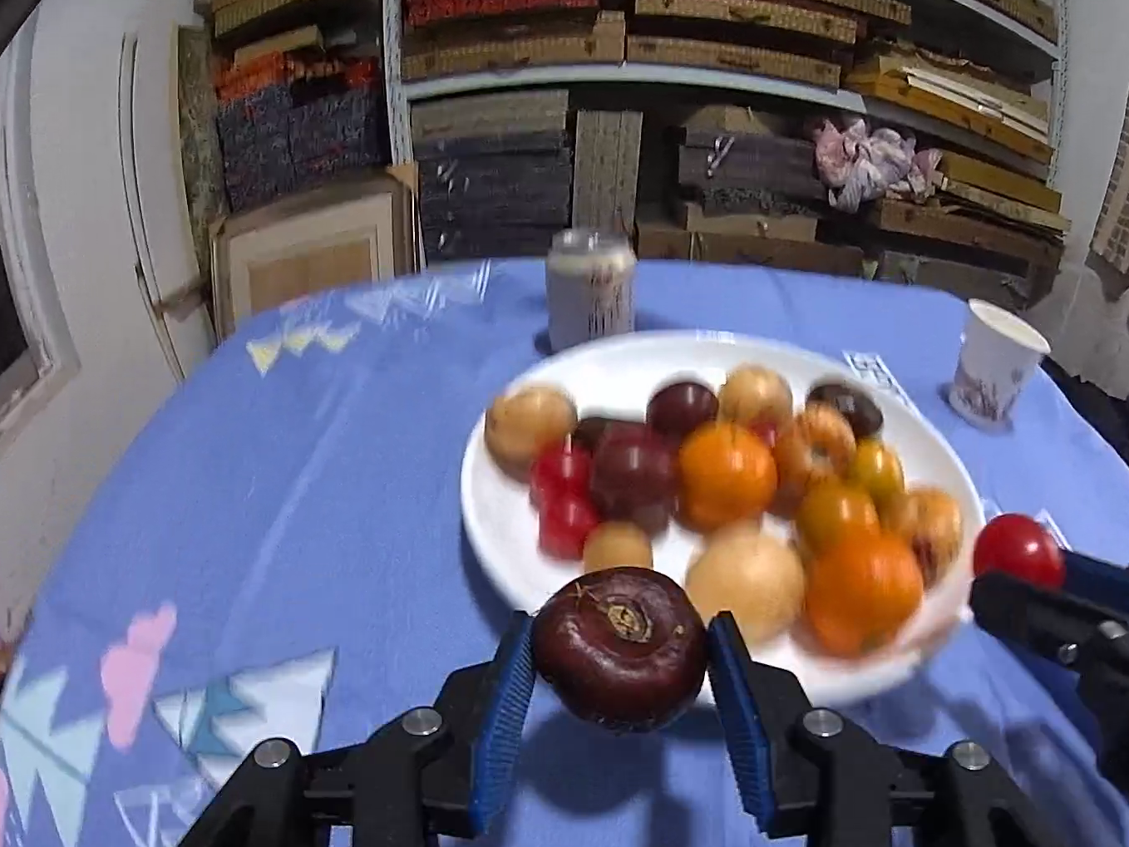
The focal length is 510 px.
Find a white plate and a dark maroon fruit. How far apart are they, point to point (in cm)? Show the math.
White plate: pixel (504, 534), depth ≈ 20.3 cm
Dark maroon fruit: pixel (618, 660), depth ≈ 10.4 cm
Difference in the image plane ≈ 5.1 cm
Depth difference = 20.3 - 10.4 = 9.9 cm
Total distance = √(difference in the image plane² + depth difference²) = √(5.1² + 9.9²) = 11.1 cm
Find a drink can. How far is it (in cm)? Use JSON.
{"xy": [591, 297], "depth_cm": 32.8}
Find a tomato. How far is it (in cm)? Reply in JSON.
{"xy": [1017, 550], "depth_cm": 11.3}
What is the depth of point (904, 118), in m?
0.893
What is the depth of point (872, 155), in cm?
93.2
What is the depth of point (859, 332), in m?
0.424
